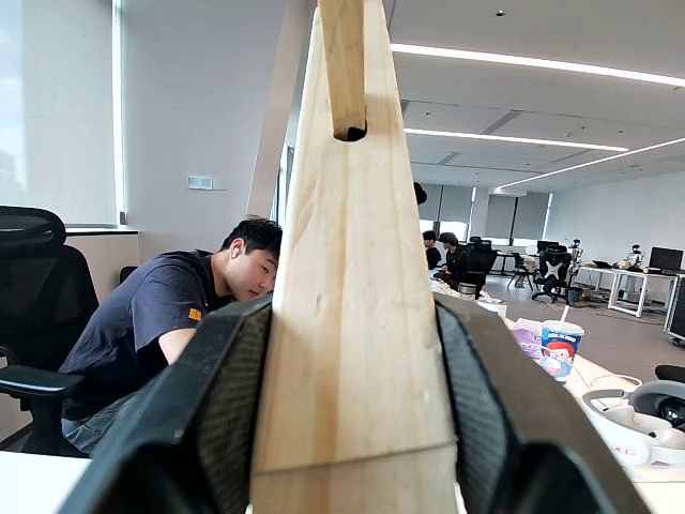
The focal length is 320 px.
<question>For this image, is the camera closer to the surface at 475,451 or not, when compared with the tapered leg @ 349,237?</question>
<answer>yes</answer>
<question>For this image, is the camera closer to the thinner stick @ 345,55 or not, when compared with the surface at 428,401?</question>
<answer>no</answer>
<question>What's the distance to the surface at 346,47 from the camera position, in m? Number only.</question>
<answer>0.091</answer>
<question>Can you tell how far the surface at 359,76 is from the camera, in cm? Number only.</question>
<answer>9.6</answer>
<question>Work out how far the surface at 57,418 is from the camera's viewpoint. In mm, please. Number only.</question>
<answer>837</answer>
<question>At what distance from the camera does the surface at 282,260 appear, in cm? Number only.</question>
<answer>8.8</answer>
